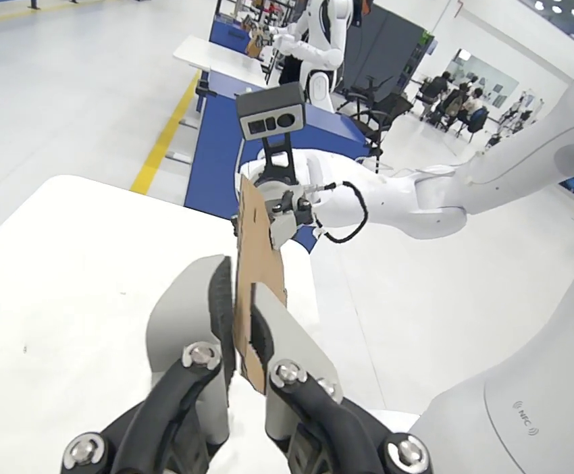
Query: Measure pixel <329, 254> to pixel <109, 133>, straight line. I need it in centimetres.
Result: 189.7
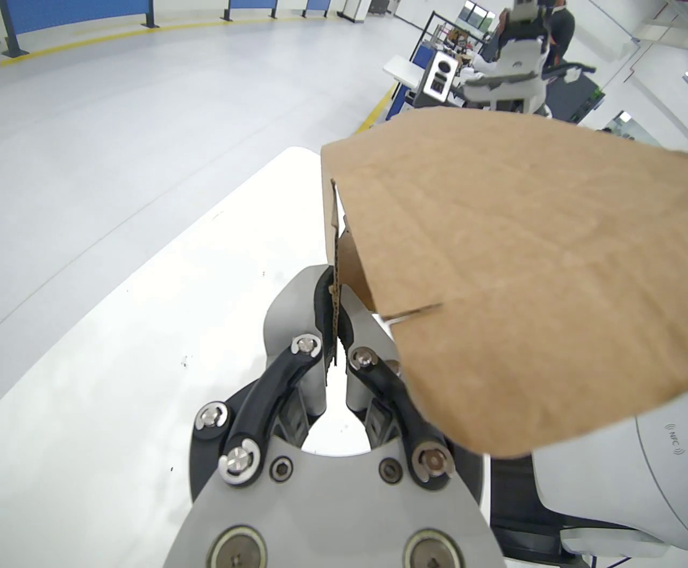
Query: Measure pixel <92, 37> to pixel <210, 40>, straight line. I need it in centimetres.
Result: 124.0
